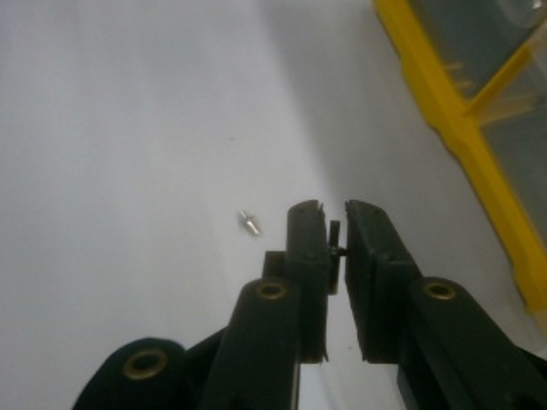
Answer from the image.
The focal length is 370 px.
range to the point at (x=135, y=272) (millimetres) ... 207
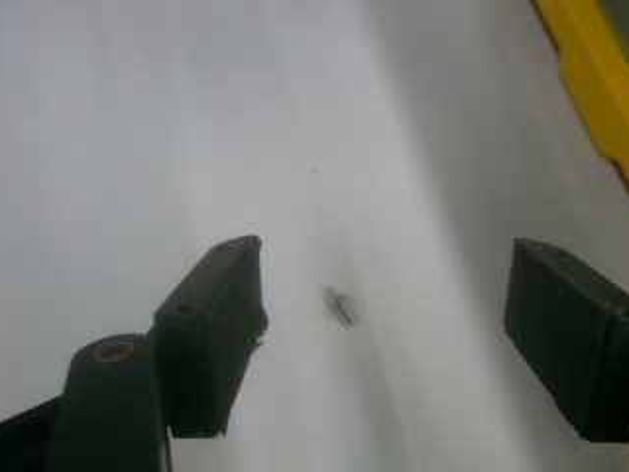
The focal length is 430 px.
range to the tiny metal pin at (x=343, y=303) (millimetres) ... 167
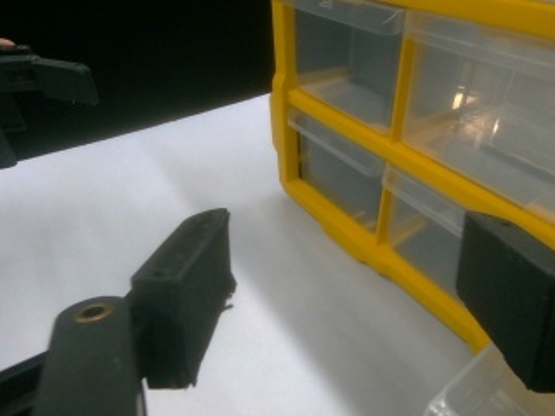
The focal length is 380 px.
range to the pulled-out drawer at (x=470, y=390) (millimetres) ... 151
